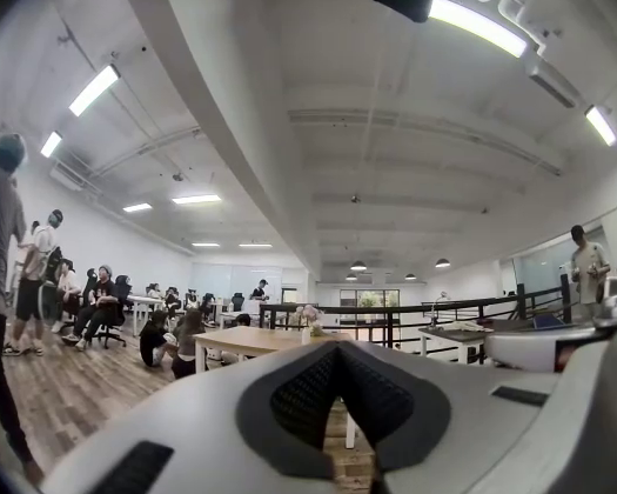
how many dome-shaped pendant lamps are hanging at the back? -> Four
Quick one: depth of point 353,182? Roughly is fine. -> Its depth is about 3.7 m.
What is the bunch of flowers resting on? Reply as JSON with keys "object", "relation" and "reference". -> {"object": "flowers", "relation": "on", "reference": "wooden-topped table"}
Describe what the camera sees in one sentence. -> A wide fisheye view of a bright, white-walled open office with people sitting and standing around, a wood floor, tables, a dark railing, and part of the gripper in the foreground.
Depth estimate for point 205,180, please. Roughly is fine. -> About 3.8 m from the camera.
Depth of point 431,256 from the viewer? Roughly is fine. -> Roughly 6.8 m from the viewpoint.
